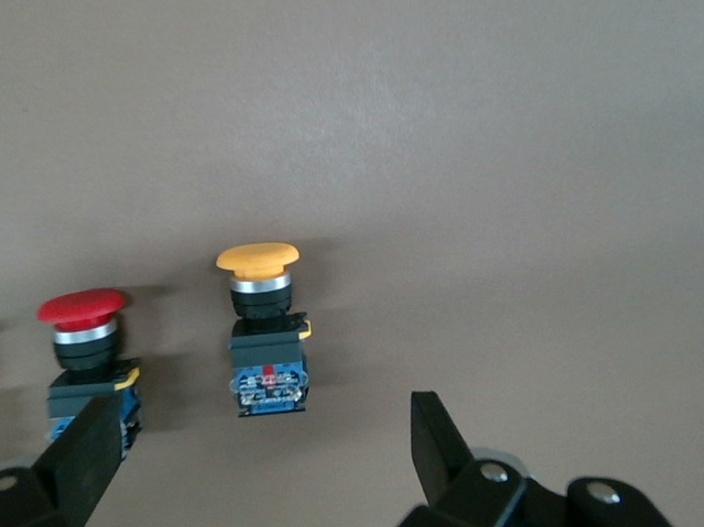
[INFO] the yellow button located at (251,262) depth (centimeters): 23
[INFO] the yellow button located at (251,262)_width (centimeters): 2
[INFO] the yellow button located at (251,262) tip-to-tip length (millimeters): 37
